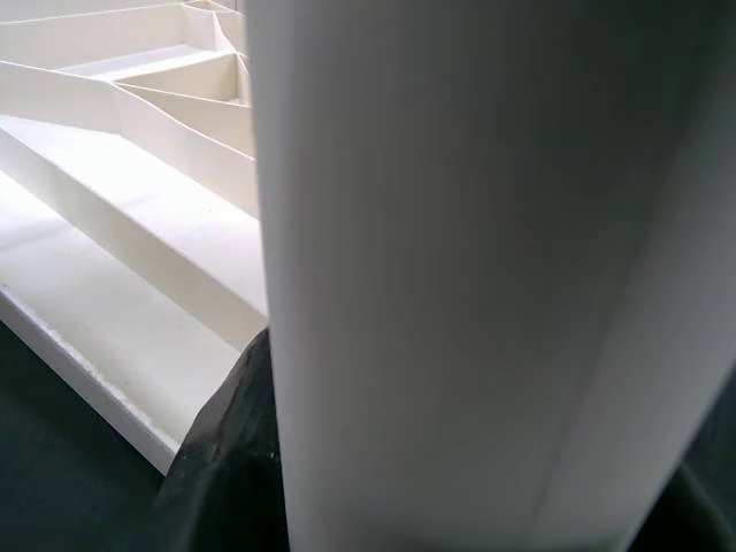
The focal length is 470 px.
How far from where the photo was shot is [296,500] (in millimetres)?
62

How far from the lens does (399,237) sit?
0.046 meters

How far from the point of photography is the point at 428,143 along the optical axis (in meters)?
0.042

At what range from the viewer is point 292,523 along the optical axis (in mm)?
64

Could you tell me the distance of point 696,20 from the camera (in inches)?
1.42

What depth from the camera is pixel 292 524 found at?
0.064 metres

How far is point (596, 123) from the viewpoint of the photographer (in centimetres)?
3.9

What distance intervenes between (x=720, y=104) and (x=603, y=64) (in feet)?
0.035

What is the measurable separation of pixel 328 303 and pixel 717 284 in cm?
4.0

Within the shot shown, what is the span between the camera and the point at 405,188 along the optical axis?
44 mm

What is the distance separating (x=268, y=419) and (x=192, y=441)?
10mm

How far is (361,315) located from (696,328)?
36 millimetres

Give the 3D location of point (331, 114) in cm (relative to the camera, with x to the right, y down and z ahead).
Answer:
(-0.4, -1.5, 4.6)

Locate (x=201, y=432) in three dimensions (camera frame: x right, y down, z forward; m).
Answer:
(-0.022, 0.022, 0.061)

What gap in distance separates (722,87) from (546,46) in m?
0.015

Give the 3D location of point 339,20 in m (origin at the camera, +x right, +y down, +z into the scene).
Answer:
(-0.003, -0.023, 0.042)

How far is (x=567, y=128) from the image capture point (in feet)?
0.128
